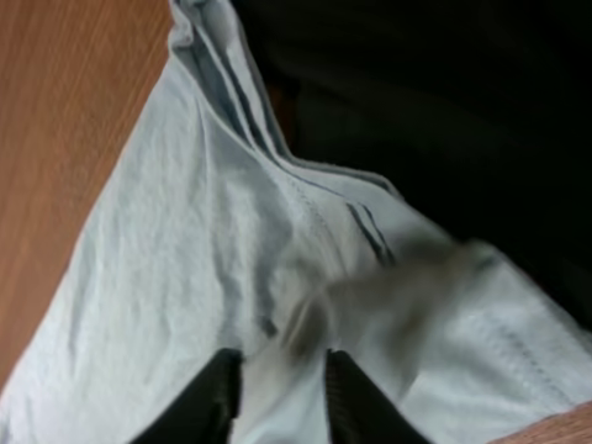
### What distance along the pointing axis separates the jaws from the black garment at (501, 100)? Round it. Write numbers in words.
five centimetres

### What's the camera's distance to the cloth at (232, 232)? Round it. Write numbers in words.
nineteen centimetres

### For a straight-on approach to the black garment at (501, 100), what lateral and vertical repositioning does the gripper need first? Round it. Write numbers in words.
right seven centimetres and up five centimetres

